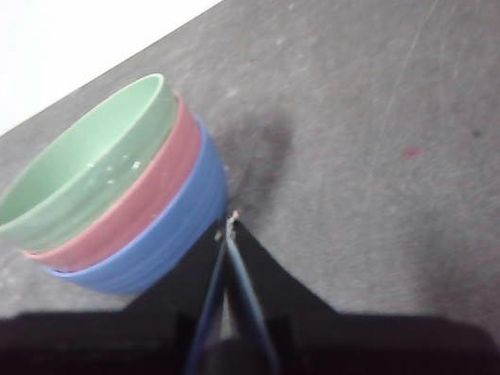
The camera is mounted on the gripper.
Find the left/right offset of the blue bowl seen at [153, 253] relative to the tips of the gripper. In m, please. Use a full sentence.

The lateral shift required before the jaws line up with the blue bowl seen at [153, 253] is 0.042 m to the left.

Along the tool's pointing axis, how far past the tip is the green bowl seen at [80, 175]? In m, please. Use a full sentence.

The approach depth from the fingertips to the green bowl seen at [80, 175] is about 0.086 m.

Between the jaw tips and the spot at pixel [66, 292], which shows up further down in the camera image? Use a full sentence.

The spot at pixel [66, 292] is further down in the camera image.

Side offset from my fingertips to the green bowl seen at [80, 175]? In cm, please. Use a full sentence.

Lining my fingers up with the green bowl seen at [80, 175] takes a sideways move of 7.6 cm to the left.

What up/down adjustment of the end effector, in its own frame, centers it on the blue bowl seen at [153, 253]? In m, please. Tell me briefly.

Move the gripper 0.074 m down.

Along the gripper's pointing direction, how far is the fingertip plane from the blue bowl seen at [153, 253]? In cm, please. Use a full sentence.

Counting only the direction the gripper points, the blue bowl seen at [153, 253] is ahead of the jaw tips by 9.3 cm.

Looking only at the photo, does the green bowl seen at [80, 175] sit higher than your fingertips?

Yes.

